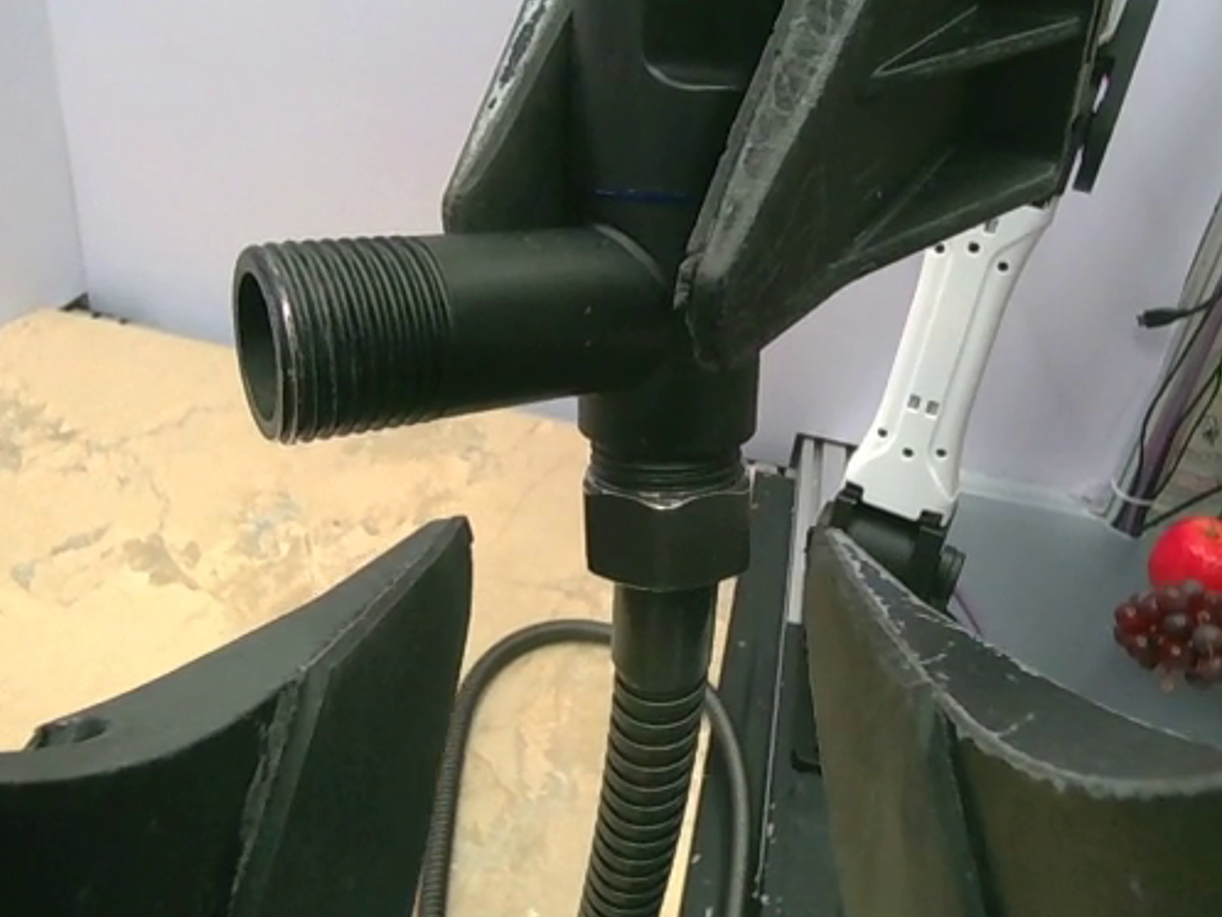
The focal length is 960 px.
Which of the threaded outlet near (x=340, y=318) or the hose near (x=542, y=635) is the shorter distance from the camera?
the threaded outlet
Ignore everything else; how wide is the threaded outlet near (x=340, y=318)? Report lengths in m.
approx. 0.02 m
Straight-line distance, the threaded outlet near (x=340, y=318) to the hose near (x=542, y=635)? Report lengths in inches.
approx. 22 in
